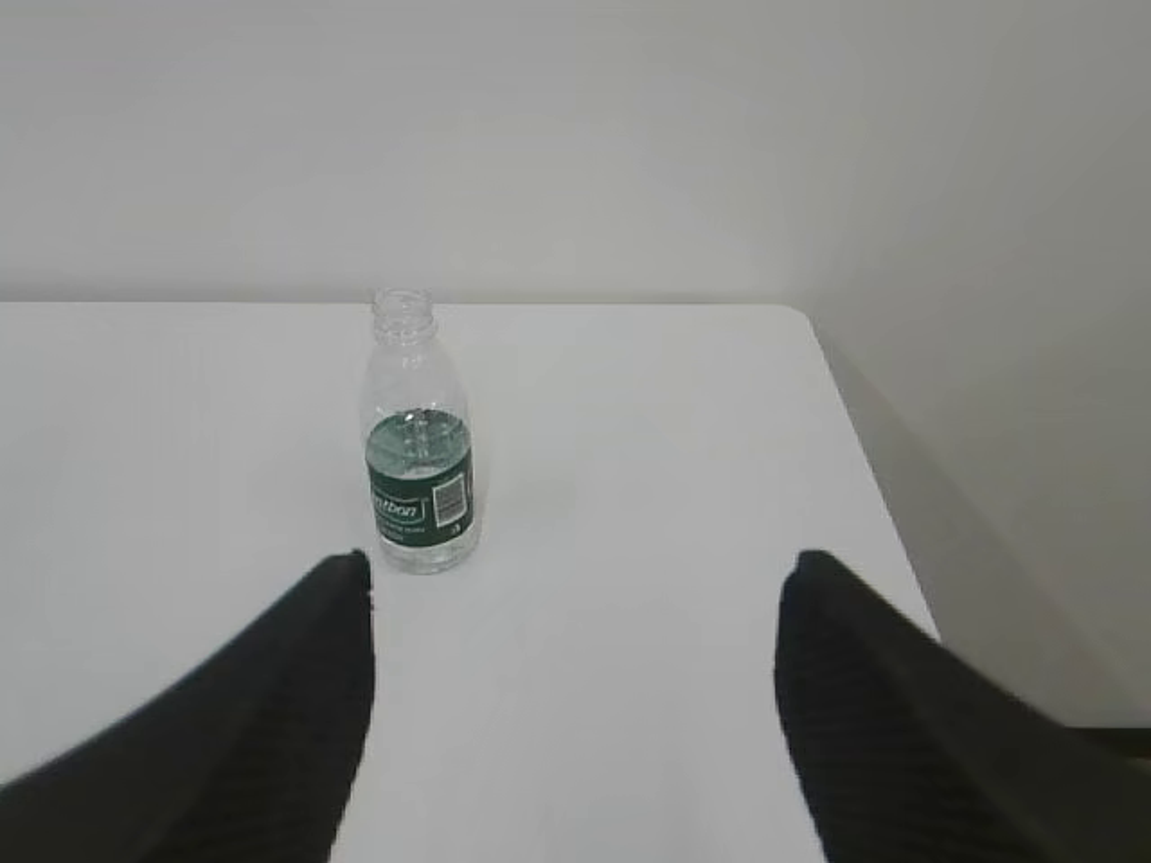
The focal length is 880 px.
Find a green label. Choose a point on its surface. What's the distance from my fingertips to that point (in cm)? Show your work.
Where the fingertips would meet: pixel (571, 584), depth ≈ 12.1 cm
Green label: pixel (421, 513), depth ≈ 48.5 cm
Forward = object depth - fingertip depth = 48.5 - 12.1 = 36.4 cm
Right of the fingertips ≈ -8.5 cm
Down from the fingertips ≈ 3.7 cm
Total distance = sqrt(forward^2 + right^2 + down^2) = sqrt(36.4^2 + (-8.5)^2 + 3.7^2) = 37.6 cm
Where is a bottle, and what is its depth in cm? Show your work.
Pixel: (414, 409)
Edge pixels: (364, 437), (468, 424)
Size in pixels = sqrt((468 - 364)^2 + (437 - 424)^2) = 105 px
Physical size ≈ 5.5 cm
Depth = focal length * physical size / size in pixels = 880 * 5.5 / 105 = 46.1 cm
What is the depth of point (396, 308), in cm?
43.6
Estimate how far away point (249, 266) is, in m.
0.769
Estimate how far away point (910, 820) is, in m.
0.076
